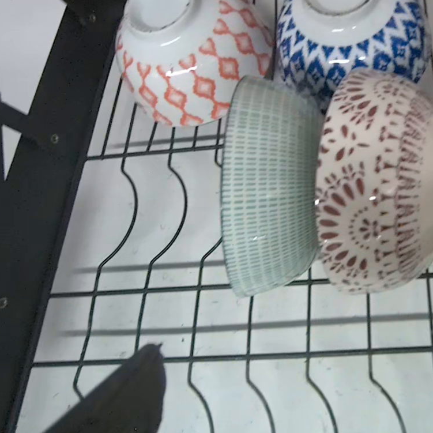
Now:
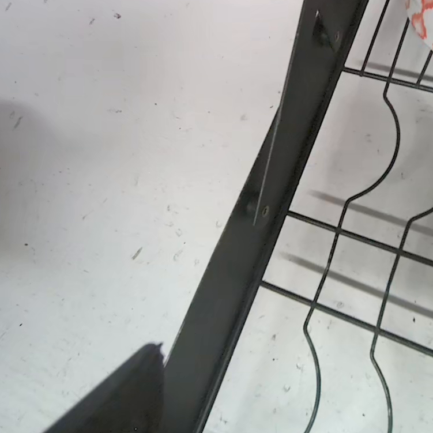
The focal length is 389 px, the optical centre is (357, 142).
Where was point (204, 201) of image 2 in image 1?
out of view
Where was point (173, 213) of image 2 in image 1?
out of view
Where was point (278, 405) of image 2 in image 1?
out of view
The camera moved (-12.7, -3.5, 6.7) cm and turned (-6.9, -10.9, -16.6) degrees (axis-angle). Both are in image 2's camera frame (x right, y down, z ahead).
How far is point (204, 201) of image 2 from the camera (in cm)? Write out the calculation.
In image 1: out of view, so can't triangulate
Depth: about 25.6 cm
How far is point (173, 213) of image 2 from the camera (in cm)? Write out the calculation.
In image 1: out of view, so can't triangulate
Depth: about 25.7 cm
